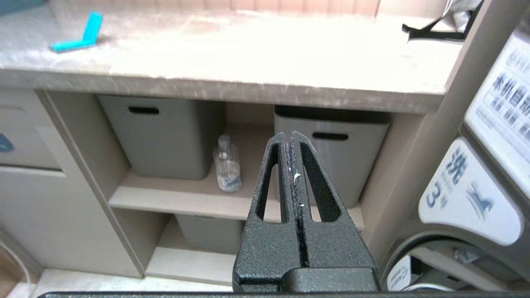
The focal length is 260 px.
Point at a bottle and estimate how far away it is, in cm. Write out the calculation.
Location: (225, 152)
Edge pixels: (215, 164), (238, 162)
Apparent span = √((238 − 215)² + (164 − 162)²) = 23 px
Real span ≈ 6.5 cm
Depth = focal length × real span / apparent span = 260 × 6.5 / 23 = 73.5 cm
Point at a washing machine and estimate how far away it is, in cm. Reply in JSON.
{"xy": [461, 248], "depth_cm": 33.9}
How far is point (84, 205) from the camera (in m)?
0.738
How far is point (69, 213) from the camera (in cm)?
77.1
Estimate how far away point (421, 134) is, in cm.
44.4
